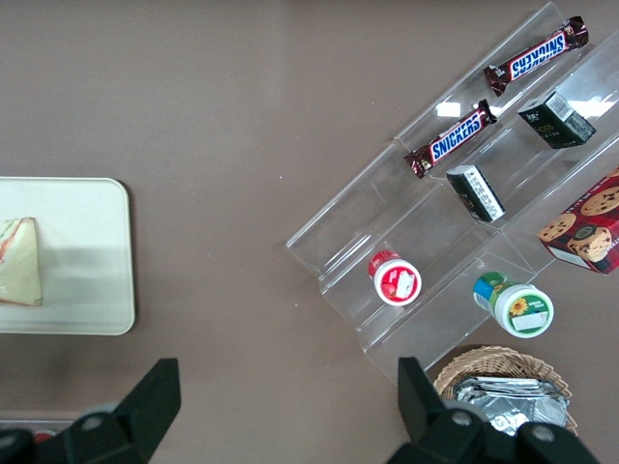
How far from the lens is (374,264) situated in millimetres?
465

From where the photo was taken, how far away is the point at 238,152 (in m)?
0.592

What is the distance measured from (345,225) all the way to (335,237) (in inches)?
0.98

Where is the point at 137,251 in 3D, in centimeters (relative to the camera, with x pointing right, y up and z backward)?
(-28.5, -3.6, -61.9)

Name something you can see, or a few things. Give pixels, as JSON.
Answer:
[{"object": "sandwich", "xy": [20, 262]}]

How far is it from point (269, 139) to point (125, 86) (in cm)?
23.0

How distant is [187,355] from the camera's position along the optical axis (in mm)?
642

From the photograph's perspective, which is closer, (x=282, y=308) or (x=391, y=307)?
(x=391, y=307)

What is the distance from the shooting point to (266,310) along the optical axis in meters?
0.627

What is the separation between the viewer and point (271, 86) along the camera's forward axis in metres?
0.577

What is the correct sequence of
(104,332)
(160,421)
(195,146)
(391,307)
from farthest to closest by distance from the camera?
(104,332) → (195,146) → (391,307) → (160,421)

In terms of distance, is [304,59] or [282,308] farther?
[282,308]

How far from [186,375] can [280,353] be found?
0.164 m

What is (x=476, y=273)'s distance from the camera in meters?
0.487

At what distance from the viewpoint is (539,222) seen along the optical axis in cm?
53.3

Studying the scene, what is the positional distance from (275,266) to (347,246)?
0.395ft

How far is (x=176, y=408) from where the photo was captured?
139mm

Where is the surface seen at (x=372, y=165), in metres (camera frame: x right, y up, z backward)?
(0.087, 0.097, -0.585)
